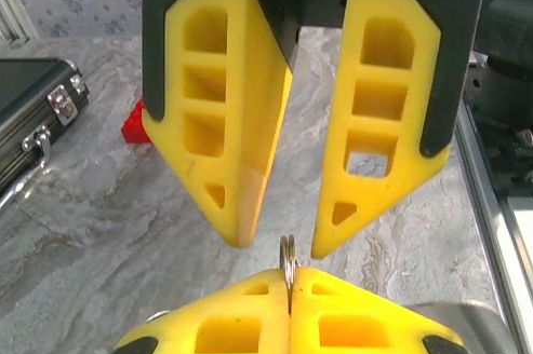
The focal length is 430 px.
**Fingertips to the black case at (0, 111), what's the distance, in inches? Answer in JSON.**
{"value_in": 16.8}

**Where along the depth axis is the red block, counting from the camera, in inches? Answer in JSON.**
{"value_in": 17.9}

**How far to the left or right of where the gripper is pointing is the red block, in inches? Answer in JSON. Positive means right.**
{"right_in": -6.5}

